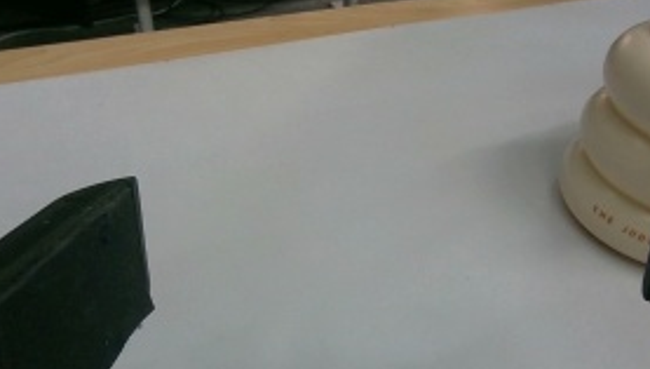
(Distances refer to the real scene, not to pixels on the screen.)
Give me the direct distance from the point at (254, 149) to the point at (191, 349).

13.4 cm

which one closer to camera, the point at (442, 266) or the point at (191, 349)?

the point at (191, 349)

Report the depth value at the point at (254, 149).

30.7 cm

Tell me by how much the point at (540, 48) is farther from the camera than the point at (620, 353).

22.7 cm

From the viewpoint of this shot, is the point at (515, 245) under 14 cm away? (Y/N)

N

